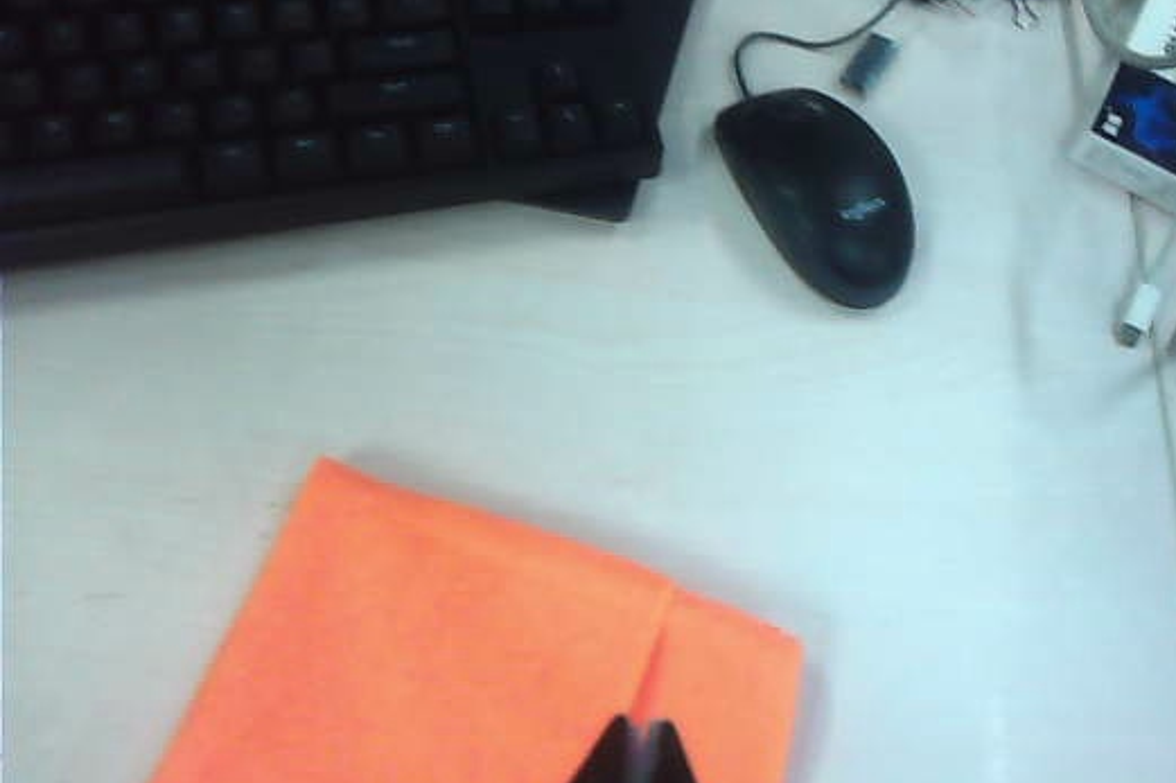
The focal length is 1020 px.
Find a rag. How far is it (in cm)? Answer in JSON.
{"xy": [454, 684], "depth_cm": 31.6}
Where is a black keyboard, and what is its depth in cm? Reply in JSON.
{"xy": [296, 5], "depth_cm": 38.4}
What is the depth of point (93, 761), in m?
0.304
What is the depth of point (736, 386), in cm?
40.0
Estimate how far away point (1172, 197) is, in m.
0.472
